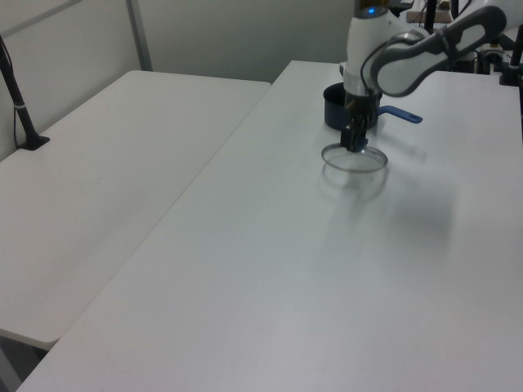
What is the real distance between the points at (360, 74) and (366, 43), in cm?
7.3
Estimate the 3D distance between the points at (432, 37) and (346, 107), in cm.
29.3
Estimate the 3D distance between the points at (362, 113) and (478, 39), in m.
0.33
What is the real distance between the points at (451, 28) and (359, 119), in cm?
33.1
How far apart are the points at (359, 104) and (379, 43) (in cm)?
15.3
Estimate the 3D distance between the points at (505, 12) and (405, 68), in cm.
18.7
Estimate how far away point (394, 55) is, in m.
0.96
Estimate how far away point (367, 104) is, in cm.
114.6
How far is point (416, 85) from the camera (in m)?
0.98
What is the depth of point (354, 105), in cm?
115.3
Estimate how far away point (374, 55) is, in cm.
105.5
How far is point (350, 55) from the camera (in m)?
1.08
